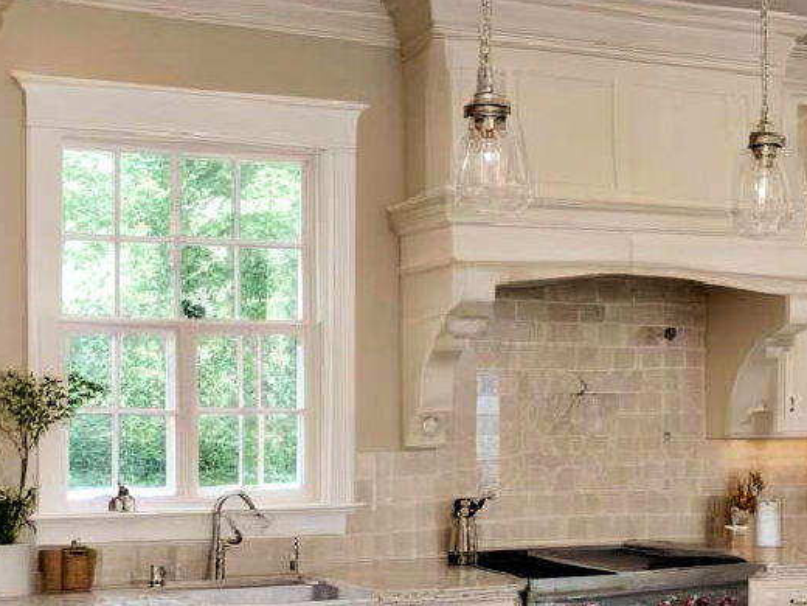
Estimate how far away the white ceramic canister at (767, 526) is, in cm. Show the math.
Edge pixels: (767, 496), (767, 549)
Real size ≈ 21.3 cm
Size in the image = 549 − 496 = 53 px
Focal length ≈ 1550 px
Distance = focal length × real size / size in the image = 1550 × 21.3 / 53 = 622.9 cm
